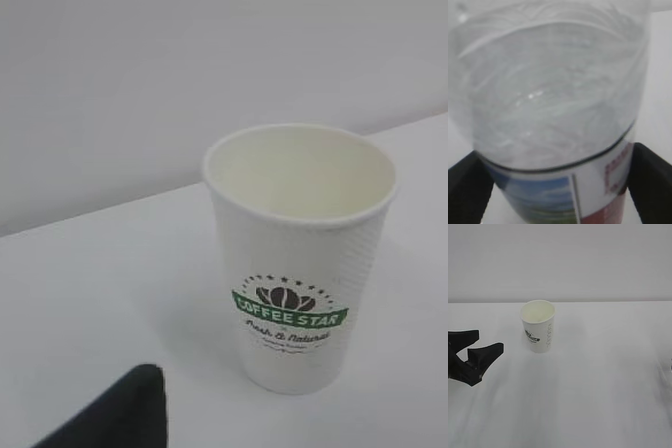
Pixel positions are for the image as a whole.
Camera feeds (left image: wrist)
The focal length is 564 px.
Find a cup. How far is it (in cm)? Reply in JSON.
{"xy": [300, 254], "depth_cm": 22.0}
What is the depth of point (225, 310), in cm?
34.3
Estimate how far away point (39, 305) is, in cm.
33.9
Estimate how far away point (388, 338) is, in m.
0.33
